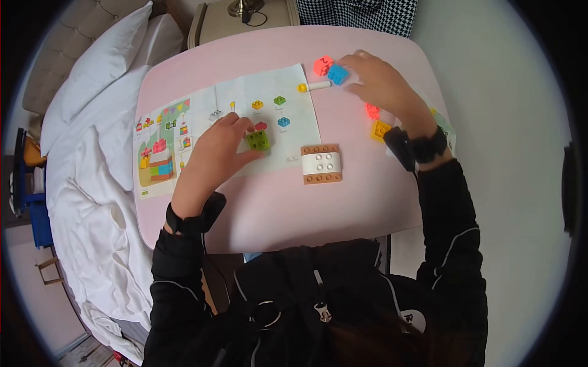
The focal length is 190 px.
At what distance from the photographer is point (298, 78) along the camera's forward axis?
30.7 cm

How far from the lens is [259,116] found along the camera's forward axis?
12.45 inches

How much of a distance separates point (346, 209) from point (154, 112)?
1.509ft

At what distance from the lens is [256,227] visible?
324mm

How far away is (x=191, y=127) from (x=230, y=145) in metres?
0.162

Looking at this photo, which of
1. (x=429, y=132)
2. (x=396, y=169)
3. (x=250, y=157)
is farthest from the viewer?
(x=396, y=169)

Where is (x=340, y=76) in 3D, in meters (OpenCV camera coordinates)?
(0.091, -0.203, 0.284)

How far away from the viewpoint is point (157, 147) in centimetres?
32.4

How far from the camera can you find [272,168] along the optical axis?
0.323m

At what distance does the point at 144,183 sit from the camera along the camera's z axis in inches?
13.09

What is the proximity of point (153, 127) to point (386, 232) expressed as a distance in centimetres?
53.5

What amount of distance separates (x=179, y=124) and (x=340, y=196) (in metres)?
0.345

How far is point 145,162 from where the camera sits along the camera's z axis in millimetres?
329

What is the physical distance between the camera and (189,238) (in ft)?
0.737

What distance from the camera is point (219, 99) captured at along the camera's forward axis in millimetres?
315

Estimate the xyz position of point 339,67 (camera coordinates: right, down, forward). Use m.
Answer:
(0.090, -0.221, 0.280)

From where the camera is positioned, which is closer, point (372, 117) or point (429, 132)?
point (429, 132)

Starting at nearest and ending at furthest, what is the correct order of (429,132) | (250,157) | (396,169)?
(429,132)
(250,157)
(396,169)

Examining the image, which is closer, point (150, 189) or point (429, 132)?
point (429, 132)

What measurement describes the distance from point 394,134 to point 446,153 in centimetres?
8.6

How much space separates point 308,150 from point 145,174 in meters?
0.359

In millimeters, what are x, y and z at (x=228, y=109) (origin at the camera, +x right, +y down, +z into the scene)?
(-115, -151, 317)

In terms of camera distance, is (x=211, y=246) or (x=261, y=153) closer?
(x=261, y=153)
